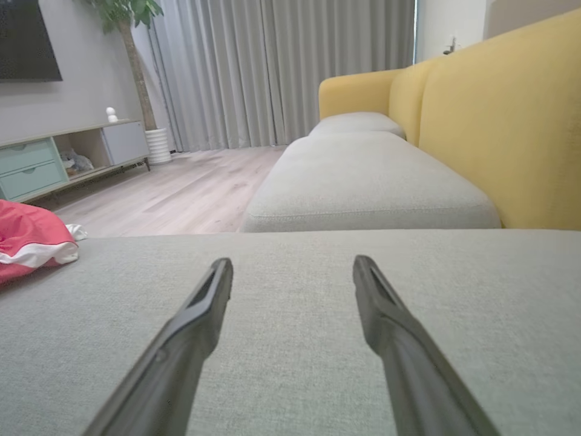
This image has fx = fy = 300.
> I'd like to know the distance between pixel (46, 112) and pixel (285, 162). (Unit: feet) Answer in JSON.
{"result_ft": 7.9}
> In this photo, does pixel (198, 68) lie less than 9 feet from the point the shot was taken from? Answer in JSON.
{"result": false}
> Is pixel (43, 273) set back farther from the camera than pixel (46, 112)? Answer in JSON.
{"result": false}
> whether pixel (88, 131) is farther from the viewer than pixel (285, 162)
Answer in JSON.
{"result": true}
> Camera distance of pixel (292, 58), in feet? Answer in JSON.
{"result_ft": 11.2}
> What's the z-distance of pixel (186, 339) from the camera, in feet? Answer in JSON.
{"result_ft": 0.2}
